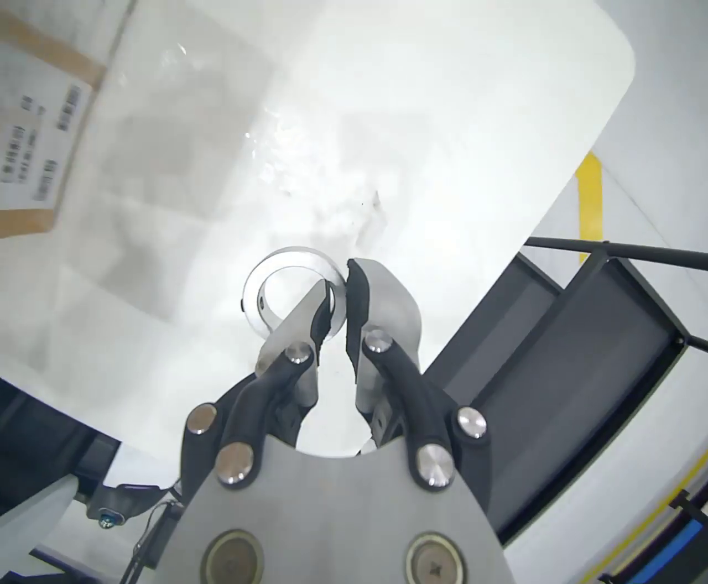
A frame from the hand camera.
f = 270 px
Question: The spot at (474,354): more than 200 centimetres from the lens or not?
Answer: no

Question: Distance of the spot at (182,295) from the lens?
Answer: Roughly 22.7 centimetres.

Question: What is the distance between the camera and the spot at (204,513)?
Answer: Looks like 5.0 centimetres.

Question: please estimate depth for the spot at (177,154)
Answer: Looks like 19.7 centimetres.

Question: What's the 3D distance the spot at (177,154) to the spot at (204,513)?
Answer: Approximately 22.9 centimetres.

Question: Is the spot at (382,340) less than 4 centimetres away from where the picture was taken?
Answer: no

